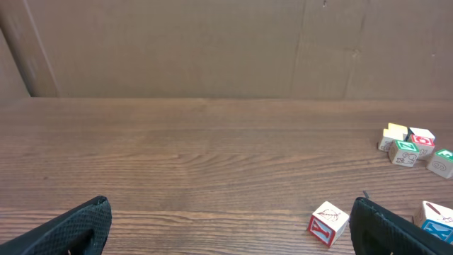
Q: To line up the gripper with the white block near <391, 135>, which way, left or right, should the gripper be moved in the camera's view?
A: right
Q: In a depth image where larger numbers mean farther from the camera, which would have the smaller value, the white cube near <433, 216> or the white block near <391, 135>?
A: the white cube
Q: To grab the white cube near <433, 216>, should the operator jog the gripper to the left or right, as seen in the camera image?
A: right
